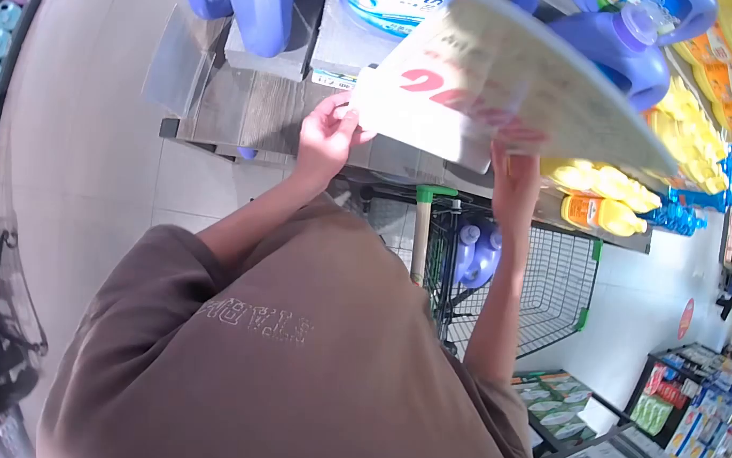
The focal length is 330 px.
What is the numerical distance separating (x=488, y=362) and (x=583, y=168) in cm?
41.9

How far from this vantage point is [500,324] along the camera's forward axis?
0.40 meters

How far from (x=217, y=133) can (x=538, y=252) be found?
3.935ft

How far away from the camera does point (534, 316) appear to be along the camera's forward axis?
112.2 cm

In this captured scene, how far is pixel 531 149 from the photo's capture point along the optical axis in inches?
14.47

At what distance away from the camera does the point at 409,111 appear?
42.2 cm

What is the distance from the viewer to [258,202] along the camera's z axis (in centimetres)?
35.7

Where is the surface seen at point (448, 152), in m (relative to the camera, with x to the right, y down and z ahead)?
(0.116, -0.108, 0.445)

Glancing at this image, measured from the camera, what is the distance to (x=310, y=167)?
0.36 metres

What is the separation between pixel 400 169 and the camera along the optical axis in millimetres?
671

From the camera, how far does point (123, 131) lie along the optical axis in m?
1.08

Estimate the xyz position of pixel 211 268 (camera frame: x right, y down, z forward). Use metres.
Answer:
(-0.178, 0.045, 0.351)

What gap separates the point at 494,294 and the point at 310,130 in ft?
1.04

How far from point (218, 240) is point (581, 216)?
77.7 centimetres

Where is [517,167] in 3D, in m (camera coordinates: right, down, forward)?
(0.190, -0.077, 0.377)

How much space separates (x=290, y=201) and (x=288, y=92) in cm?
33.8

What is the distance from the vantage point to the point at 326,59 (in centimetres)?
42.2
